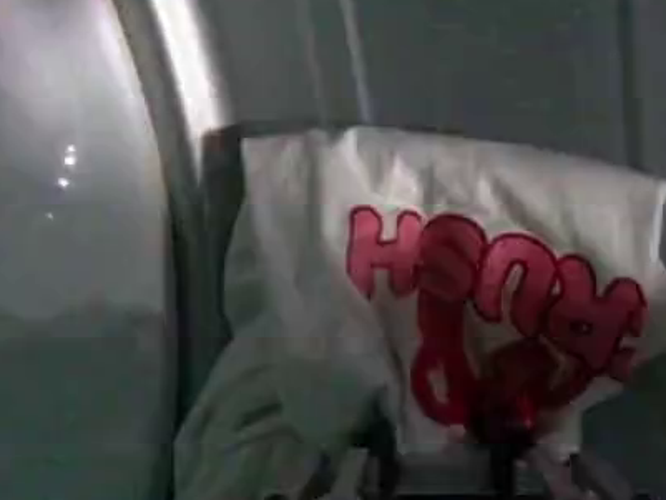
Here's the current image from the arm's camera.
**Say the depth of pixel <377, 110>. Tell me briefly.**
Seen from the camera, pixel <377, 110> lies at a depth of 160 millimeters.

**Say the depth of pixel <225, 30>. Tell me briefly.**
Seen from the camera, pixel <225, 30> lies at a depth of 157 millimeters.

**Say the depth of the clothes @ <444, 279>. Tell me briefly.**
Seen from the camera, the clothes @ <444, 279> lies at a depth of 150 millimeters.

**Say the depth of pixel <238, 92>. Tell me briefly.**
Seen from the camera, pixel <238, 92> lies at a depth of 163 millimeters.

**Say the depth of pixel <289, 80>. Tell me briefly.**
Seen from the camera, pixel <289, 80> lies at a depth of 161 millimeters.

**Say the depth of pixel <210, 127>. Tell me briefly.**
Seen from the camera, pixel <210, 127> lies at a depth of 166 millimeters.

